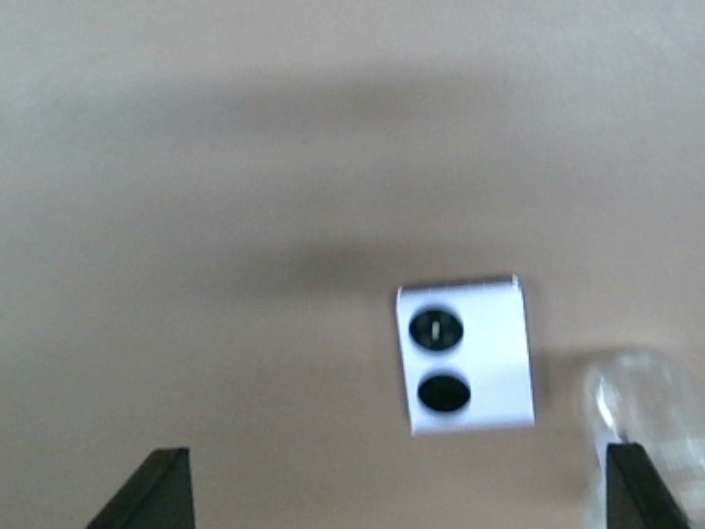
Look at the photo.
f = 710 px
Question: does the phone fall within 42 cm of gripper tips
Return JSON.
Answer: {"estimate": true}

